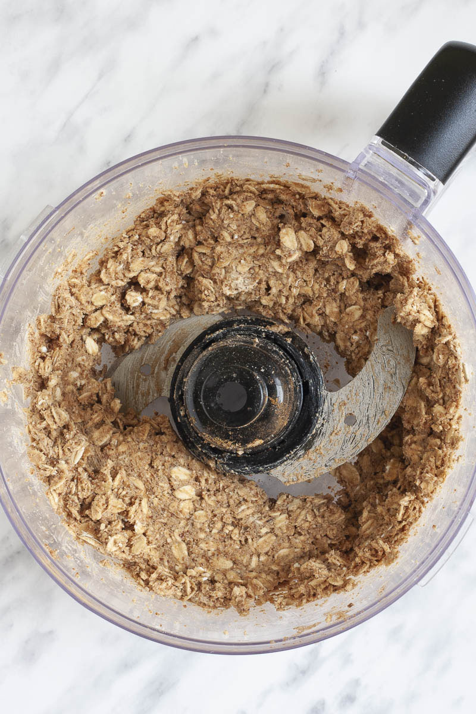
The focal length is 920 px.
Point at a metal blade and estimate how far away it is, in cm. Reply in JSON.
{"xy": [360, 404], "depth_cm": 40.9}
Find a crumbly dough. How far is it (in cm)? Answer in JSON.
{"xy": [151, 460], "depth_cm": 41.1}
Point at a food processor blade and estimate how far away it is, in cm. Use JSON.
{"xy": [265, 393], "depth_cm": 39.6}
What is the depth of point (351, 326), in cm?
41.1
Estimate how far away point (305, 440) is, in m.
0.41
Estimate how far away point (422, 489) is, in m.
0.39
